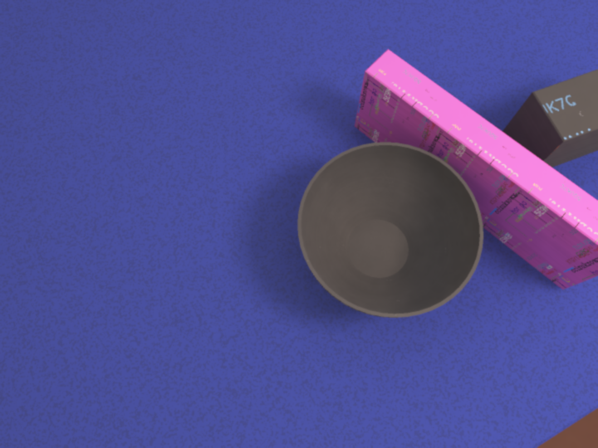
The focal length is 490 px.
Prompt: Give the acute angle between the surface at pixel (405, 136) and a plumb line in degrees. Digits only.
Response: 0

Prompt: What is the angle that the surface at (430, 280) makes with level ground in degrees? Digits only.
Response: 52

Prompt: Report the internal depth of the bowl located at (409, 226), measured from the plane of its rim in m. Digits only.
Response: 0.051

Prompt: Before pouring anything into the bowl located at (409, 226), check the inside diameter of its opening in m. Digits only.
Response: 0.108

